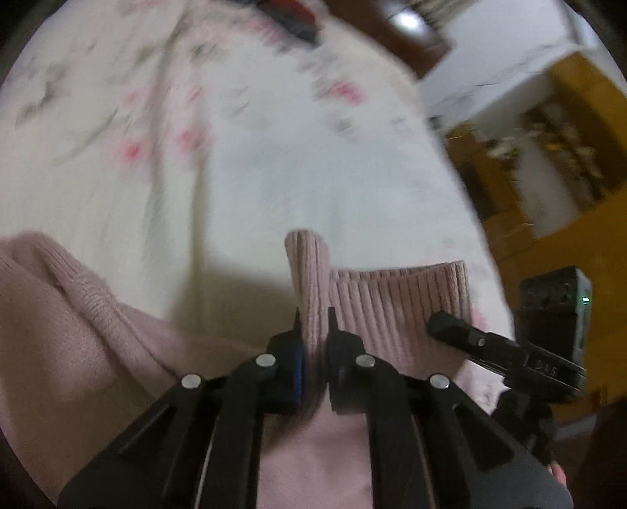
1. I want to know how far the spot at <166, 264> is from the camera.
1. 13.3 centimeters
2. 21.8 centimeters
1. 13.3 centimeters
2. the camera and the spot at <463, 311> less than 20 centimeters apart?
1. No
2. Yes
2. Yes
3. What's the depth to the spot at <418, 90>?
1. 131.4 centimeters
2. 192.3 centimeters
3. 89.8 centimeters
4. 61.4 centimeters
1. 131.4 centimeters
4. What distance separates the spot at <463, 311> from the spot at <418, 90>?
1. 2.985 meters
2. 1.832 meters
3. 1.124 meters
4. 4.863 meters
2. 1.832 meters
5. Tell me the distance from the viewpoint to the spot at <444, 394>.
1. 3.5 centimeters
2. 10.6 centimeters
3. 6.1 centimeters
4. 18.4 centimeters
3. 6.1 centimeters
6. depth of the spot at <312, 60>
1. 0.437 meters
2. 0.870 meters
1. 0.437 meters
